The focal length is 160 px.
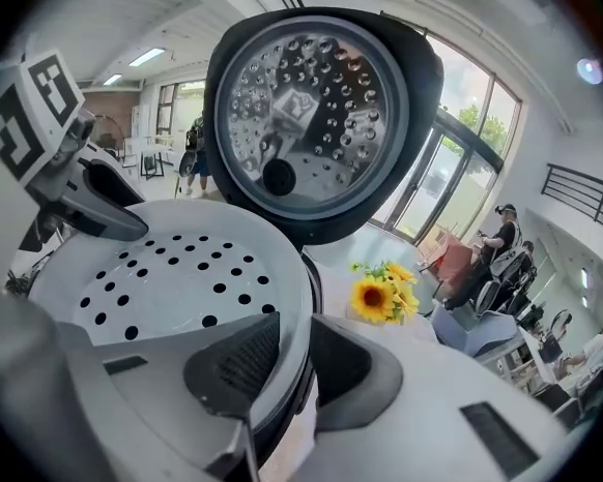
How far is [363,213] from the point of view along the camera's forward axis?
0.155 metres

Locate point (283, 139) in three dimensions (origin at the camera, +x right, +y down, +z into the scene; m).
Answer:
(-0.019, -0.109, 0.149)

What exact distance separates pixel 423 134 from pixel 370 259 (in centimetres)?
223.6

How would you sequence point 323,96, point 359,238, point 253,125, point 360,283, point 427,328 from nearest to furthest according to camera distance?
point 323,96
point 253,125
point 360,283
point 427,328
point 359,238

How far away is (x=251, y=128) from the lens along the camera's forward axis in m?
0.155

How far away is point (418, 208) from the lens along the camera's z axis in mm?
2785

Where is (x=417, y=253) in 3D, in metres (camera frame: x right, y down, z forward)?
(2.393, 0.271, 2.835)

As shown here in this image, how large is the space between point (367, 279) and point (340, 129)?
27.1 centimetres

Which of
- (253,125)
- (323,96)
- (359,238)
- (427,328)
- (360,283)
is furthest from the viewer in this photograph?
(359,238)

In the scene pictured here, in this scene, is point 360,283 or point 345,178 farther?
point 360,283

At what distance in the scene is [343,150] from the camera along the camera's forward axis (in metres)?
0.147

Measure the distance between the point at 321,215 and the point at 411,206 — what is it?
352.0 cm

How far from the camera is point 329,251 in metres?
1.953

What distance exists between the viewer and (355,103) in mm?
120

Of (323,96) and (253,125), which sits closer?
(323,96)

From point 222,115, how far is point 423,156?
350.8 centimetres

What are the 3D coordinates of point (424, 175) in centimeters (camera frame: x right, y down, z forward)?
(237.4, -126.1, 245.4)

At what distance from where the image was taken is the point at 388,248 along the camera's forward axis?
2571mm

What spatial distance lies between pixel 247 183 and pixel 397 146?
17.5 cm

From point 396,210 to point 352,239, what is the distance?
1411 millimetres

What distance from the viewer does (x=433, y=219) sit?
2.734 meters

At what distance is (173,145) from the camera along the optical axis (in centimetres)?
338.0

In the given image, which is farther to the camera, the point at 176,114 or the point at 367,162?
the point at 176,114
